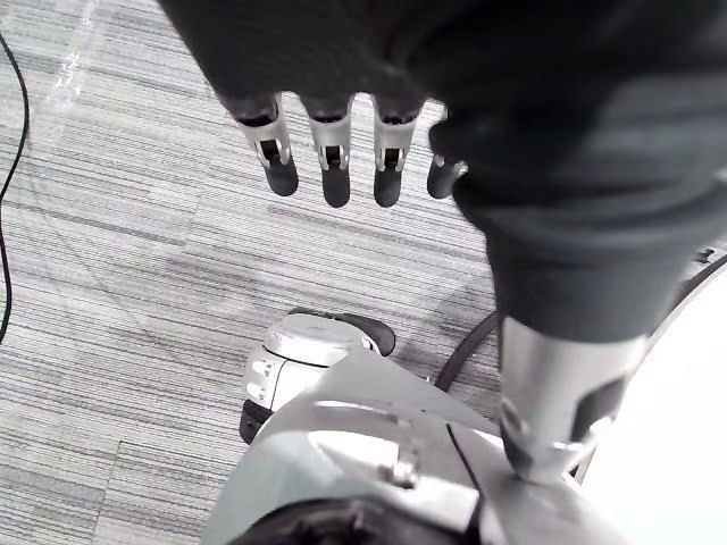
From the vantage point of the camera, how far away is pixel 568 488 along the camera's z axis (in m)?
0.105

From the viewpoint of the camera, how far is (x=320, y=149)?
16.5 centimetres

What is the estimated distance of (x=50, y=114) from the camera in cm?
61.0

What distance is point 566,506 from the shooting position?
96 millimetres

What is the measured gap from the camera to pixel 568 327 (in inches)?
2.60

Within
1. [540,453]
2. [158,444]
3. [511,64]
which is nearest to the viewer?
[511,64]

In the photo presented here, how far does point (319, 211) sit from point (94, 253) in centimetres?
38.8

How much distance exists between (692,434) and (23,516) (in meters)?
0.864

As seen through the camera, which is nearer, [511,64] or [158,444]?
[511,64]

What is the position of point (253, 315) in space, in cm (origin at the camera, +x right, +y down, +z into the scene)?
(-20.1, 5.5, 57.9)

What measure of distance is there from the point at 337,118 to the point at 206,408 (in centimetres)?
55.8

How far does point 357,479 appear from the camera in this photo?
4.05 inches

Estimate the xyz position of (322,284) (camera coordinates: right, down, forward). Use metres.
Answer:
(-0.088, 0.003, 0.590)

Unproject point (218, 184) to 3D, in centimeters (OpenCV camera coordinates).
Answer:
(-27.4, -17.4, 61.0)

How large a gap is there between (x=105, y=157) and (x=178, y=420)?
476mm

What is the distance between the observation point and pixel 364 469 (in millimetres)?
105

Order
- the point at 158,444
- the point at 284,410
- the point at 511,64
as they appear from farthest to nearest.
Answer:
the point at 158,444
the point at 284,410
the point at 511,64

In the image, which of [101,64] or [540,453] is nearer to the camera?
[540,453]

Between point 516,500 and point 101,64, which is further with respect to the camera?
point 101,64

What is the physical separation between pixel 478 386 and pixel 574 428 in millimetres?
531

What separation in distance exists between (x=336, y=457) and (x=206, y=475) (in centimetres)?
56.0

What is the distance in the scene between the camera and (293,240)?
1.970ft

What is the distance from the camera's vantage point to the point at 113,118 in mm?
616
